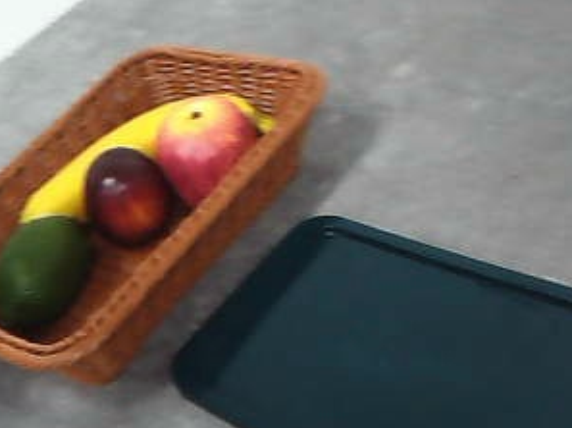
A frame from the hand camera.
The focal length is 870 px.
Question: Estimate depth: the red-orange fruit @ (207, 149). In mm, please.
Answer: 566 millimeters

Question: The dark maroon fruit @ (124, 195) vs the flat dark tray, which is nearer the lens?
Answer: the flat dark tray

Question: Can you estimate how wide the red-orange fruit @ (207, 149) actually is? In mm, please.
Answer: 68 millimeters

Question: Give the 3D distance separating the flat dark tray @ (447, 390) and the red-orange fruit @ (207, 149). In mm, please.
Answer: 225 millimeters

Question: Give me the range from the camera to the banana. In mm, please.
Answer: 608 millimeters

